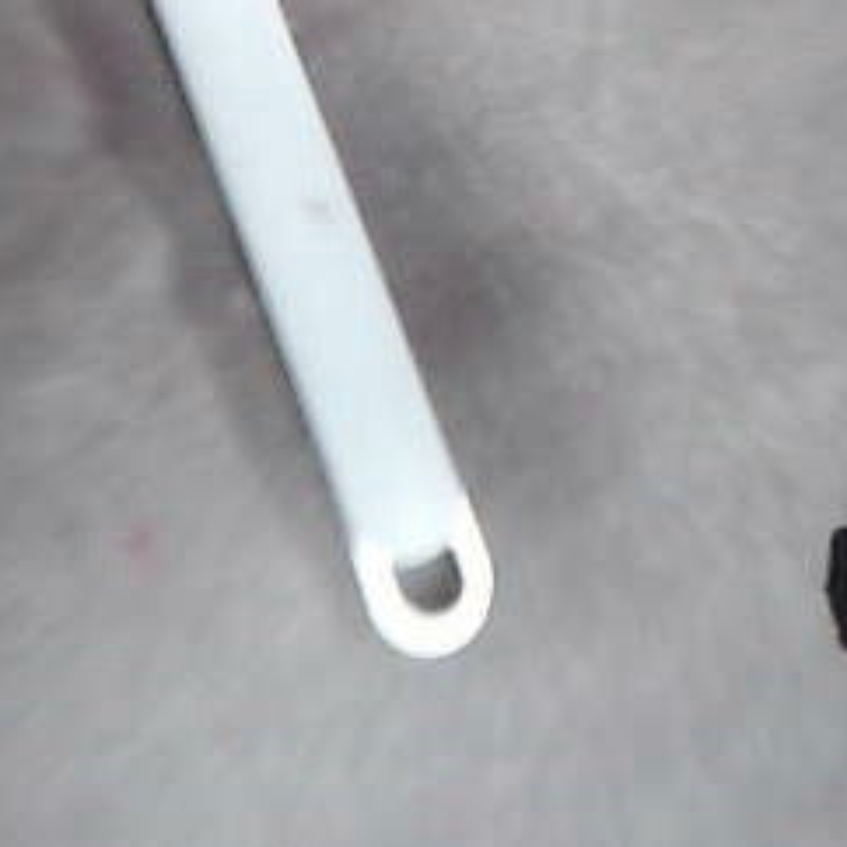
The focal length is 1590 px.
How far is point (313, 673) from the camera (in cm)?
23.8
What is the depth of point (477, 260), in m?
0.26
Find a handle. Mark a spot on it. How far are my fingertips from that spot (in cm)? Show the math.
Where the fingertips would meet: at (336, 579), depth ≈ 12.3 cm
Handle: at (316, 274), depth ≈ 24.2 cm
Forward = object depth - fingertip depth = 24.2 - 12.3 = 11.9 cm
Right of the fingertips ≈ -0.2 cm
Down from the fingertips ≈ -1.8 cm
Total distance = √(forward² + right² + down²) = √(11.9² + (-0.2)² + (-1.8)²) = 12.0 cm
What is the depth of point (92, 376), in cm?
24.6
